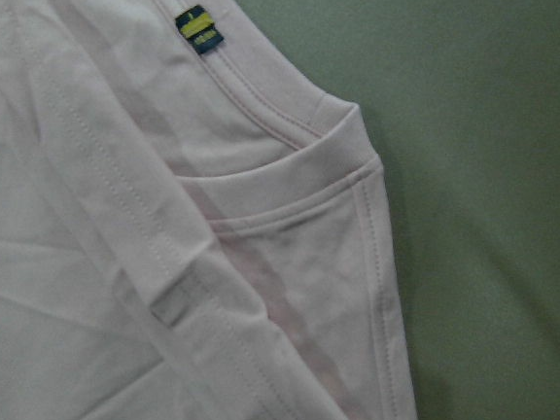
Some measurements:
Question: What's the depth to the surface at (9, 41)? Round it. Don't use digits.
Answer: seventeen centimetres

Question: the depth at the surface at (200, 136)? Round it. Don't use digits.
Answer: sixteen centimetres

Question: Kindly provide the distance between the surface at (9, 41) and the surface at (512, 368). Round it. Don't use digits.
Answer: twenty-two centimetres

